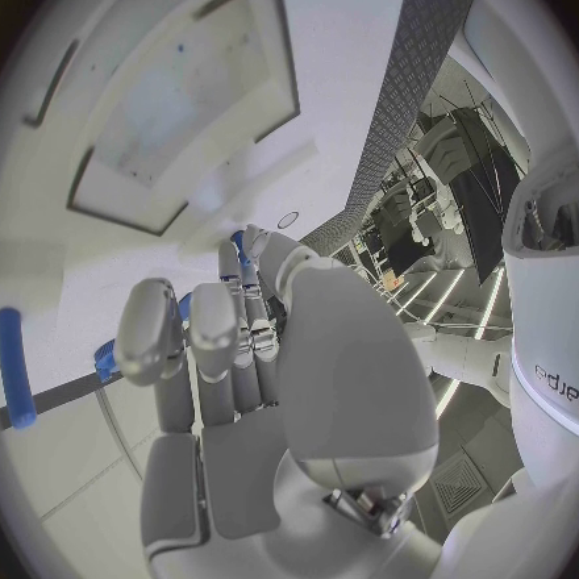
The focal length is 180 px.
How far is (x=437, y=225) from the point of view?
1.93 meters

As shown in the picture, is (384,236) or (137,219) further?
(384,236)

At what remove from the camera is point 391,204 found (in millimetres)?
1733

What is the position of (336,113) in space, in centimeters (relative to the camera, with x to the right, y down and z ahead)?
(2.7, -8.3, 8.3)

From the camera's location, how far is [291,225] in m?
0.19

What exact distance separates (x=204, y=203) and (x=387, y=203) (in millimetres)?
2182

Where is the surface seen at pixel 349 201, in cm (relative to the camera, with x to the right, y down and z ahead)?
(8.9, -10.5, 24.5)

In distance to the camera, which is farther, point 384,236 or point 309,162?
point 384,236

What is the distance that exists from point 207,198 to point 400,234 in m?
3.13

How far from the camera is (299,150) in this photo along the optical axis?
97 millimetres

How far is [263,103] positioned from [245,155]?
3.2 cm

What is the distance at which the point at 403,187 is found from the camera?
1.66 m

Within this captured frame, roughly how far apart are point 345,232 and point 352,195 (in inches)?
8.36

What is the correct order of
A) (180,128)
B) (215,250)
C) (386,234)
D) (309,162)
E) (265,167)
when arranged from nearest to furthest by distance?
1. (180,128)
2. (265,167)
3. (309,162)
4. (215,250)
5. (386,234)

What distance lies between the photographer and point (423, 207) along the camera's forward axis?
2014 mm

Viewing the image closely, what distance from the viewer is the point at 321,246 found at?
0.42 meters

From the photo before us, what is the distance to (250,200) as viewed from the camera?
0.11 meters
